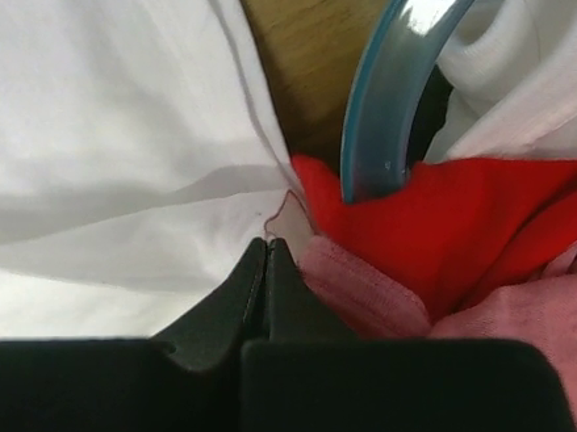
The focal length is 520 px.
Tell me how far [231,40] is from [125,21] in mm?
35

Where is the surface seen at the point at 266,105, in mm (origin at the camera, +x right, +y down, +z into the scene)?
(-8, -38, 177)

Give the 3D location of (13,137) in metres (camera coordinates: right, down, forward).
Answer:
(-0.102, -0.029, 0.190)

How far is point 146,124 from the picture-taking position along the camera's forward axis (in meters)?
0.188

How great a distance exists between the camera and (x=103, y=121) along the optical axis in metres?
0.187

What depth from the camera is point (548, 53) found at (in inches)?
5.13

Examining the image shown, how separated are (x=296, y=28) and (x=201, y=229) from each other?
0.277 feet

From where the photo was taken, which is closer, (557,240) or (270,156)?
(557,240)

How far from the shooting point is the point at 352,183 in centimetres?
15.8

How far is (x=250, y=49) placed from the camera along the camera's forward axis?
0.543 ft

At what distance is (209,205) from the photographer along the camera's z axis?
197 mm

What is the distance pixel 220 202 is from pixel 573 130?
125 mm

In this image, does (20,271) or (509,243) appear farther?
(20,271)

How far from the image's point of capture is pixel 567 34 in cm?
12.2

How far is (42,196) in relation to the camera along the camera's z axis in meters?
0.203

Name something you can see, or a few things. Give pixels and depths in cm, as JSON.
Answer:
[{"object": "white garment", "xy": [575, 47], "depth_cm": 12.3}]

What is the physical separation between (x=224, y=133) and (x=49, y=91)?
0.063 meters

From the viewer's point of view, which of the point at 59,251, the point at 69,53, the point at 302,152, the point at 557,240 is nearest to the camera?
the point at 557,240
